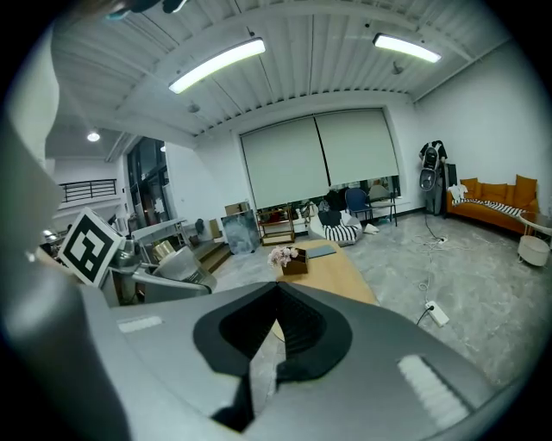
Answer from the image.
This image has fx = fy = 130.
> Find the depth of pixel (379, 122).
1.99 m.
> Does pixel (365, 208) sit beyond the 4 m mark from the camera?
No.
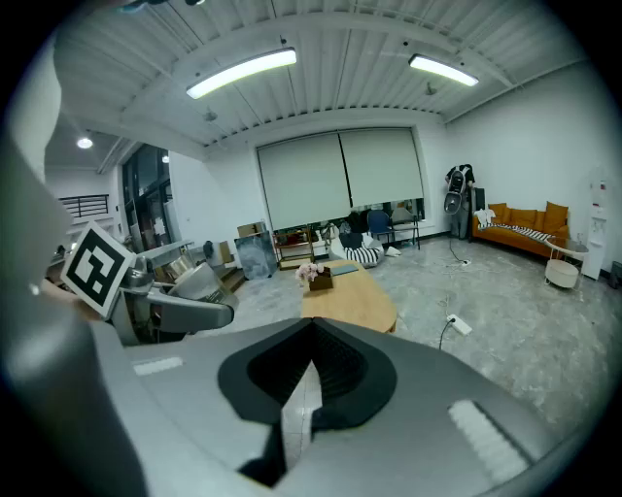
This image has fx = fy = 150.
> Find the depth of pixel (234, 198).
2.68 m.
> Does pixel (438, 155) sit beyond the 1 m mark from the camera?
Yes.
